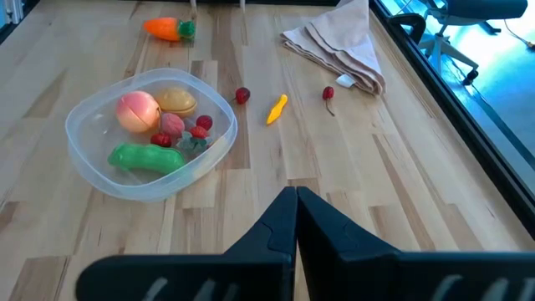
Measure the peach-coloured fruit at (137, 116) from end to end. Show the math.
Actual span ≈ 5.1 cm
Opposite edges: (137, 90), (137, 132)
Apparent span = 132 - 90 = 42 px
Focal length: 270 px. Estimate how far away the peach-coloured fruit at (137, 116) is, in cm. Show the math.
Depth = focal length · actual span / apparent span = 270 · 5.1 / 42 = 32.8 cm
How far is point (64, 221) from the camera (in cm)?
28.0
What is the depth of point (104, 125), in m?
0.359
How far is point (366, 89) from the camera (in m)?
0.441
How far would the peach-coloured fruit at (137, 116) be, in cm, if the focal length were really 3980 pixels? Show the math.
Depth = focal length · actual span / apparent span = 3980 · 5.1 / 42 = 483.3 cm
